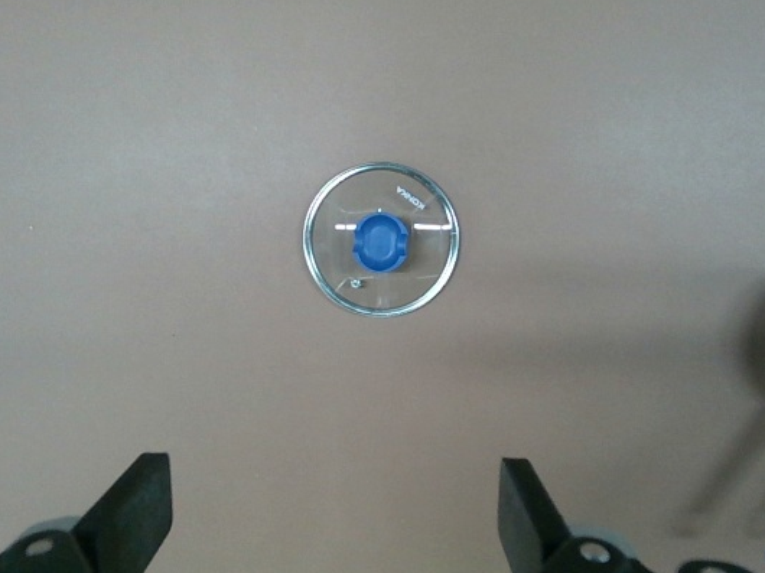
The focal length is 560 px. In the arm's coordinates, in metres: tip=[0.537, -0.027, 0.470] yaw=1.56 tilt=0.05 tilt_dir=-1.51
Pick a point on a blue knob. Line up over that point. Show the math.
Blue knob: pixel (381, 235)
Spot straight below the gripper: (381, 295)
Offset right in the image ≈ 0.003 m
Offset up in the image ≈ 0.068 m
Image right, in the arm's axes = (cos(yaw), sin(yaw)) = (cos(1.56), sin(1.56)) = (0.011, 1.000)
Image up, in the arm's axes = (-sin(yaw), cos(yaw)) = (-1.000, 0.011)
Move = offset right × image right + offset up × image up = 0.003 × (0.011, 1.000) + 0.068 × (-1.000, 0.011) = (-0.068, 0.004) m
Target = tip + move = (0.537, -0.027) + (-0.068, 0.004) = (0.469, -0.023) m
Length of the move = √((-0.068)² + 0.004²) = 0.068 m
Lined up already (within 0.02 m)? 0.068 ≥ 0.02, so no
